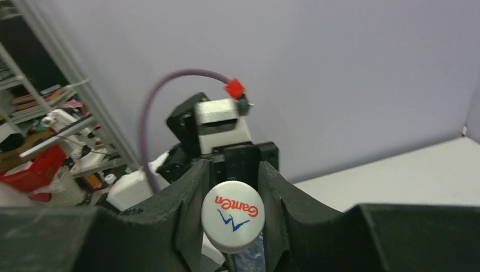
<question>will need to grip the white cap at (x=232, y=206), how wide is it
1. 1.6 centimeters
2. 6.4 centimeters
3. 12.7 centimeters
4. 3.2 centimeters</question>
<answer>4</answer>
